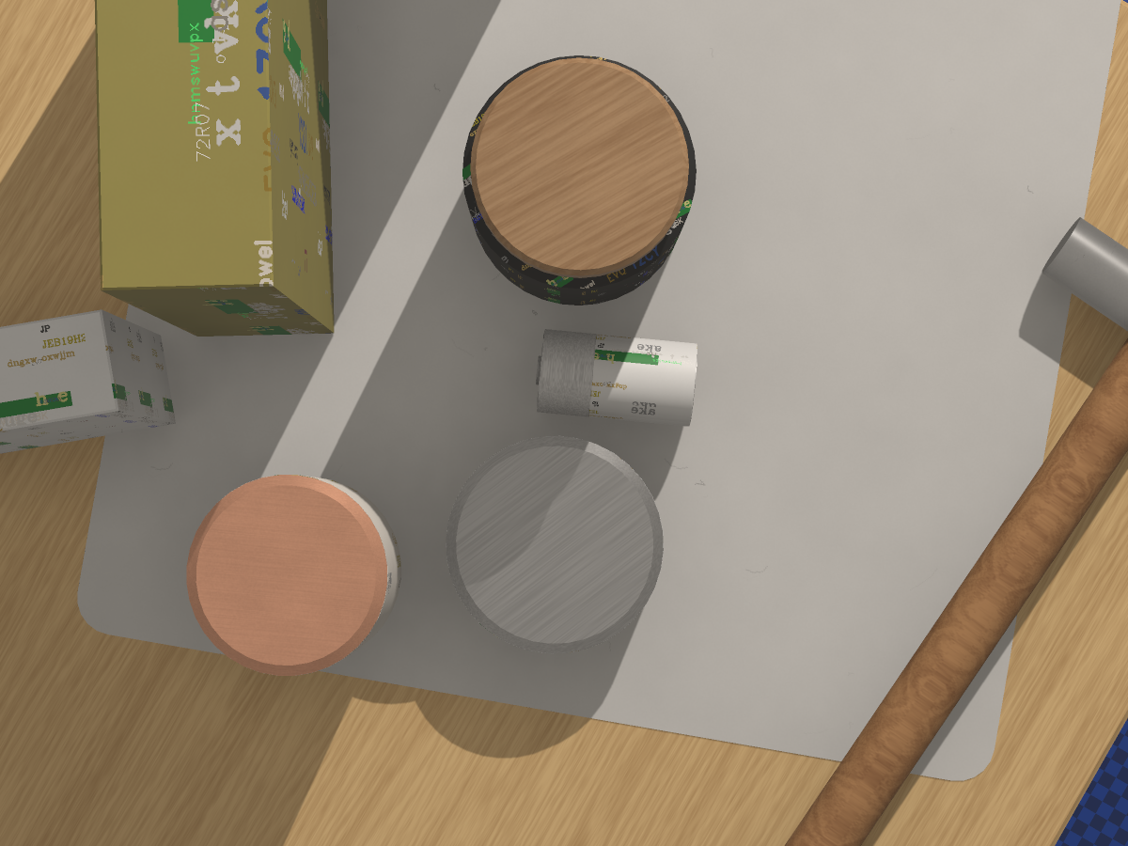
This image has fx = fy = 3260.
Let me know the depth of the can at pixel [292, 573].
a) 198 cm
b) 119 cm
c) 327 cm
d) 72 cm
b

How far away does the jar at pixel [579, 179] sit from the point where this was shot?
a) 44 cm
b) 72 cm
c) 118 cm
c

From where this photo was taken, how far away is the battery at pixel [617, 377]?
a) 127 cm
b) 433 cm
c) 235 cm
a

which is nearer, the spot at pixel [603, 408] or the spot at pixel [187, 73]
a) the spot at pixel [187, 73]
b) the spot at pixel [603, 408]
a

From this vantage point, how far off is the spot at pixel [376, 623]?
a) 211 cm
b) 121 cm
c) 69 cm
b

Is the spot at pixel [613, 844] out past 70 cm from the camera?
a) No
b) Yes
b

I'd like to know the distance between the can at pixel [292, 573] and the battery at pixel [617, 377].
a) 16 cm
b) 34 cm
a

